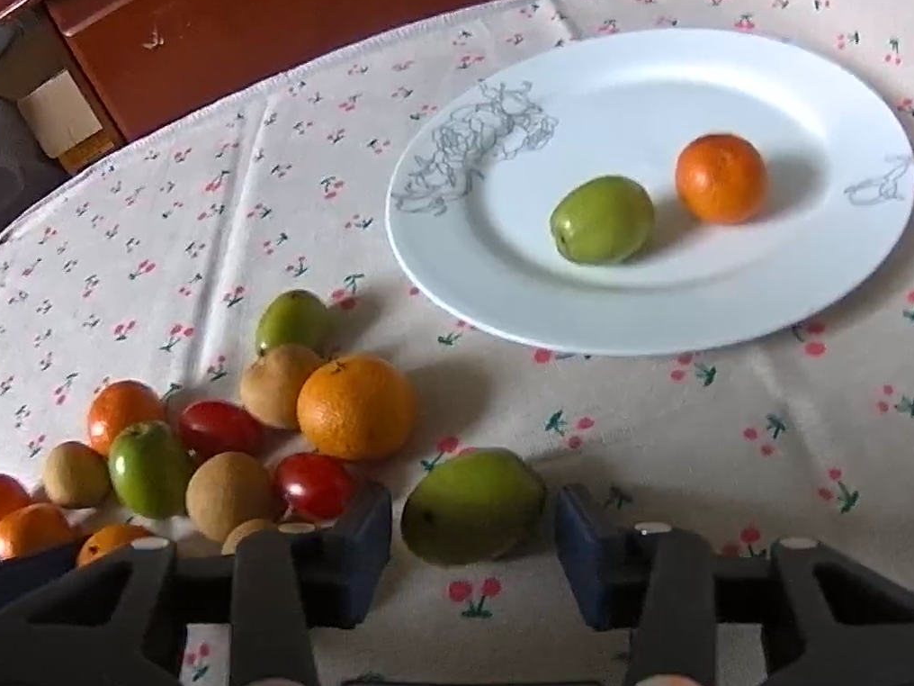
Question: If the green fruit seen at (481, 501) were shoved straight away from the small orange seen at (721, 181), which way would it slide in the camera's view, left or right?
[A] right
[B] left
Answer: [B]

Question: If pixels are streamed from the bottom row upward, does the small orange seen at (721, 181) arrive after the green fruit seen at (481, 501)?
[A] no
[B] yes
Answer: [B]

Question: Which would a vertical shutter slit moving right-to-left across the frame expose first, the small orange seen at (721, 181) or the green fruit seen at (481, 501)?
[A] the small orange
[B] the green fruit
Answer: [A]

Question: A laser rangefinder at the camera fires one pulse that strikes both the green fruit seen at (481, 501) and the small orange seen at (721, 181). Does the reflection off the green fruit seen at (481, 501) come back earlier?
[A] no
[B] yes
Answer: [B]

